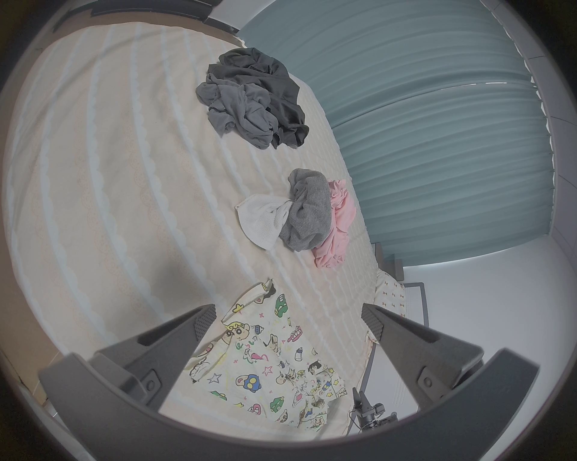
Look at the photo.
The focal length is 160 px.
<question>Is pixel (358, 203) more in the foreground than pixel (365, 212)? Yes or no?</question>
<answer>Yes.</answer>
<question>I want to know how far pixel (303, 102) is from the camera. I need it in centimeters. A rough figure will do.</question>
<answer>That's 69 cm.</answer>
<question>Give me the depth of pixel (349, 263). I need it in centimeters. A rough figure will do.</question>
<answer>It's 72 cm away.</answer>
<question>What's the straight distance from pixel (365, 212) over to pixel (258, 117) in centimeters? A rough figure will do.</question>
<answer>Approximately 148 cm.</answer>
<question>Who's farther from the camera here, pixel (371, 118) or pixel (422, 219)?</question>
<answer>Pixel (422, 219) is the farther one.</answer>
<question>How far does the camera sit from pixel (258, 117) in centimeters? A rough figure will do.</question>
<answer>It's about 29 cm away.</answer>
